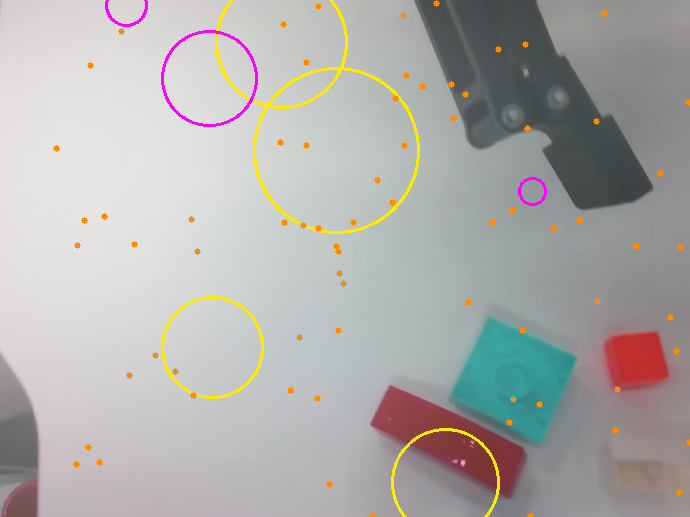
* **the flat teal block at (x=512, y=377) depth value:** 21.5 cm
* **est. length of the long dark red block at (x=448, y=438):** 4.8 cm
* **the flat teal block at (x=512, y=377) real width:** 3.2 cm
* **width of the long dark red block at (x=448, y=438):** 1.5 cm
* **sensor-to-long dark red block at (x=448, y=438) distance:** 21.0 cm
